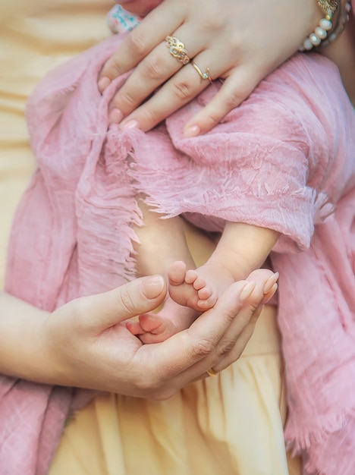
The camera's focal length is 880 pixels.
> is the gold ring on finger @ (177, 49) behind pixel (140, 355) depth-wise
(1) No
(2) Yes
(2) Yes
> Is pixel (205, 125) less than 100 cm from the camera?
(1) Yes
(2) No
(1) Yes
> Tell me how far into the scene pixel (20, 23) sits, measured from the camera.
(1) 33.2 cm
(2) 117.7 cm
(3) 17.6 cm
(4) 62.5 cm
(4) 62.5 cm
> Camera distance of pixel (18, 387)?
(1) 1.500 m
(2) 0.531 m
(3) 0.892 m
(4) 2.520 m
(2) 0.531 m
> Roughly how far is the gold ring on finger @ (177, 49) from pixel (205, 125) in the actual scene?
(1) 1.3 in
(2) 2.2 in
(2) 2.2 in
